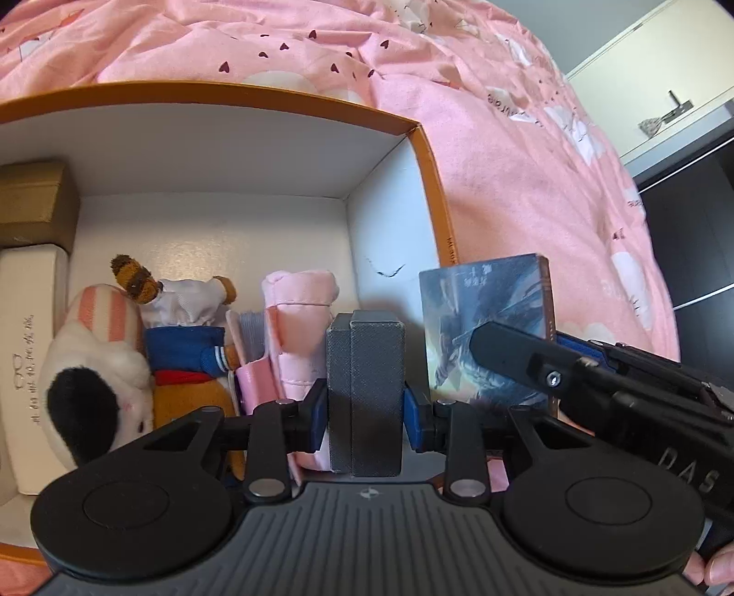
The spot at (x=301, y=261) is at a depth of 26.6 centimeters.
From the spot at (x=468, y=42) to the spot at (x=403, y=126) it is 66.3 centimeters.
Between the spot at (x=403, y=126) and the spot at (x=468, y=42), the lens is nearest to the spot at (x=403, y=126).
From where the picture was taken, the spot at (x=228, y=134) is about 18.0 centimeters away.
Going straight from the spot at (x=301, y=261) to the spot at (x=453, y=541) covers 24.1 centimeters.
